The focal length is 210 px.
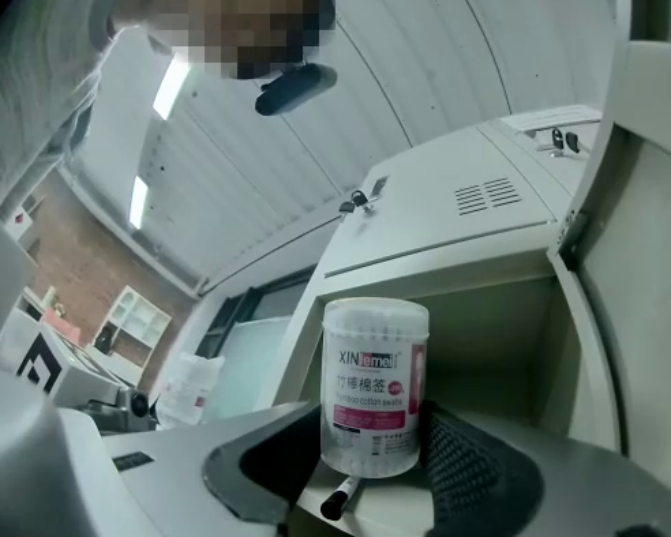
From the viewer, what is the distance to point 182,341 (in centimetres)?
309.7

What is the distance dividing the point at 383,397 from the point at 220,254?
12.326 ft

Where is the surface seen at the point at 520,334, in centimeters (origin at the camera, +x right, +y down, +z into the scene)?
(26.7, 9.0, 21.7)

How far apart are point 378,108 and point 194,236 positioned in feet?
10.293

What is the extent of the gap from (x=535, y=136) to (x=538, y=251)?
26.9cm

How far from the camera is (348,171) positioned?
1.721 m

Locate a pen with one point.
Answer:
[341, 495]

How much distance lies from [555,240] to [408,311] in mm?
133

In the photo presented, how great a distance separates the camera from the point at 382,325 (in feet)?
0.246

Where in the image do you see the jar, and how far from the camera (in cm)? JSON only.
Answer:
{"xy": [374, 382], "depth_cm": 7.0}

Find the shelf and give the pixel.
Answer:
[379,518]

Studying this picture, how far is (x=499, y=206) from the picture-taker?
0.543 ft

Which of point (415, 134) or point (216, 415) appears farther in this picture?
point (216, 415)

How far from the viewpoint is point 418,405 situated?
72 millimetres

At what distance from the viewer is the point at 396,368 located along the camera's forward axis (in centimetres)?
7.1

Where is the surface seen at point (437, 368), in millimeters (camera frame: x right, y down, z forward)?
(226, 225, 393)

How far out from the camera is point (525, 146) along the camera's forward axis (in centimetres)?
20.7

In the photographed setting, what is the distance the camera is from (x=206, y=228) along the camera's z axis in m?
2.838

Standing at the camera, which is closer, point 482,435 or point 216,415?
point 482,435
